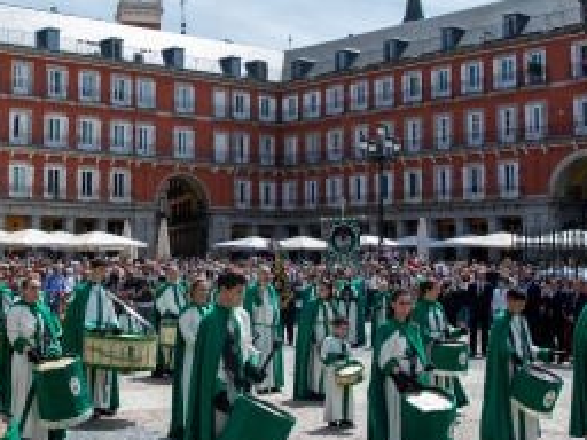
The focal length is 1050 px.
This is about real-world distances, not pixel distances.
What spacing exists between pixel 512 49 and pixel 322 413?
43.9 metres

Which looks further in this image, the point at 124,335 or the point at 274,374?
the point at 274,374

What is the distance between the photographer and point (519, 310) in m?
11.1

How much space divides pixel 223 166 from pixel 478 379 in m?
46.1

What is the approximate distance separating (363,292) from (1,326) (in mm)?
14388

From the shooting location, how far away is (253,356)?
329 inches

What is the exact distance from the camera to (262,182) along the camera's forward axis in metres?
65.5

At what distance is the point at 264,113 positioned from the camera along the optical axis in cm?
6613

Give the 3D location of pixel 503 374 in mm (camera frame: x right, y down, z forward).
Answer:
(2067, 1538, 11006)

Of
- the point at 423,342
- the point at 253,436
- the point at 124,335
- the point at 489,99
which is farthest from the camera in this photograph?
the point at 489,99

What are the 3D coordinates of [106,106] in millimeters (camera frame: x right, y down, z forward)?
(-10445, -6349, 58109)

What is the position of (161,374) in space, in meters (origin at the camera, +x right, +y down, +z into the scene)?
(-2.19, 2.57, 17.50)

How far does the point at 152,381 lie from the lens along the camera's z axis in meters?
17.0

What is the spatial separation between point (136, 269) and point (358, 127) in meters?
37.1

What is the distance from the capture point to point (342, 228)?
81.3ft

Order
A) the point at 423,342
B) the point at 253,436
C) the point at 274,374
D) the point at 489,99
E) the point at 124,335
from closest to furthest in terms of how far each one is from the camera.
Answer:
1. the point at 253,436
2. the point at 423,342
3. the point at 124,335
4. the point at 274,374
5. the point at 489,99

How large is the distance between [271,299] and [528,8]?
147 feet

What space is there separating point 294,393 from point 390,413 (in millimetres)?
5767

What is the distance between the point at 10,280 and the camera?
17220 millimetres

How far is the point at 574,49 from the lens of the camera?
52.6 metres

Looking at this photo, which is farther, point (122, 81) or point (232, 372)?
point (122, 81)

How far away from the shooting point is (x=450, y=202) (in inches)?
2245

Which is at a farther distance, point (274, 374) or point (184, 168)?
point (184, 168)
